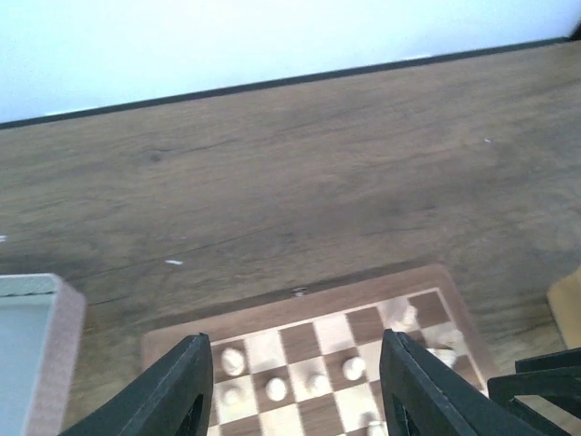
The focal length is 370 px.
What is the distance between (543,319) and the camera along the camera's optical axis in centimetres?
35.8

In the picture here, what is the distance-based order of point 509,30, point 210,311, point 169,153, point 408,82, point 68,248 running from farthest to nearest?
point 509,30
point 408,82
point 169,153
point 68,248
point 210,311

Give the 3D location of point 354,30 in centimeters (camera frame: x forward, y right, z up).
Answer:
(53.1, 9.3, 27.4)

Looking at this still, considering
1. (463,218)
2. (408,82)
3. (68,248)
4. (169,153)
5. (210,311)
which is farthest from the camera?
(408,82)

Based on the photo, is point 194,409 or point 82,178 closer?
point 194,409

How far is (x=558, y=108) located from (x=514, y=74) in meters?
0.086

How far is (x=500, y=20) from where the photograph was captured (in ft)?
1.966

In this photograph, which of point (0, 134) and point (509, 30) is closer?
point (0, 134)

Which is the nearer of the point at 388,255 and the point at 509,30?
the point at 388,255

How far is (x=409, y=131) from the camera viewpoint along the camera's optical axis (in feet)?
1.609

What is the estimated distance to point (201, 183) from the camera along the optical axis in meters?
0.427

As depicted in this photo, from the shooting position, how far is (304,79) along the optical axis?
556 mm

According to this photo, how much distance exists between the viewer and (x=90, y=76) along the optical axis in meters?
0.473

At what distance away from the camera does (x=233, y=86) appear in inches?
21.56

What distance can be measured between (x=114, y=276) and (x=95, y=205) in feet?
0.307

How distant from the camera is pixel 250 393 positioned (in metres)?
0.288

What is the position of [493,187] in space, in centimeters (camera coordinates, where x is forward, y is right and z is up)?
(44.5, 25.0, 3.7)

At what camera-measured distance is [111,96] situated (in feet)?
1.650

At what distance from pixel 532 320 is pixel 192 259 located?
1.143ft

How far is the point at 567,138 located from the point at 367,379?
451 millimetres

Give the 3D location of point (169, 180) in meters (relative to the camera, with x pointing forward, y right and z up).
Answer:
(0.428, -0.141, 0.044)

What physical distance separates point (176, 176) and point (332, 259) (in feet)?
0.679

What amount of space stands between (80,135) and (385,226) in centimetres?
39.1
